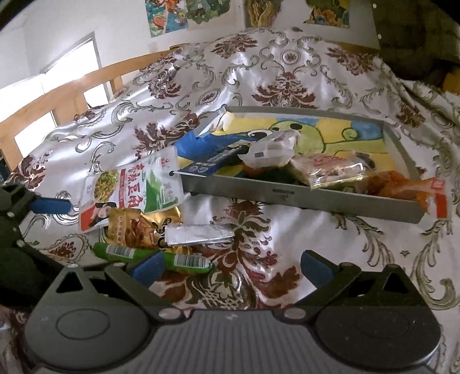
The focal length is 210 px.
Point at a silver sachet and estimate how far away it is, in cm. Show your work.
Position in the image: (198, 234)
Edges: (164, 235), (234, 232)
Apparent size = √((234 - 164)² + (235 - 232)²) = 70 px
Real size ≈ 7.3 cm
Distance from the camera = focal length · real size / apparent size = 210 · 7.3 / 70 = 21.9 cm
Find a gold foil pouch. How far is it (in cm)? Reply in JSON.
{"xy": [135, 227], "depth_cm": 22.2}
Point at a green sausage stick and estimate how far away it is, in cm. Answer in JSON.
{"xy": [184, 260], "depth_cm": 19.2}
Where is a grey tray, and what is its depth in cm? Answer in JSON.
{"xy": [287, 198], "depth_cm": 22.7}
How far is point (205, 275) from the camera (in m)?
0.190
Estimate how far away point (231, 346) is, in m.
0.040
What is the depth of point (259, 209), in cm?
23.8
